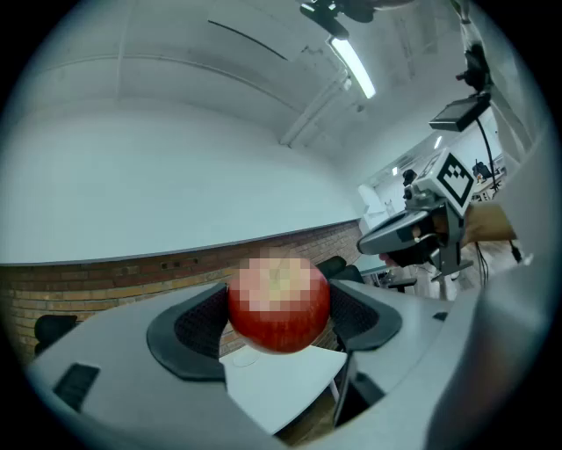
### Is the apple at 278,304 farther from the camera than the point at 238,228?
no

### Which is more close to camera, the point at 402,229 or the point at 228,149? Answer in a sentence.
The point at 402,229 is nearer the lens.

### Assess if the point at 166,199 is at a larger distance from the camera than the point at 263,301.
yes

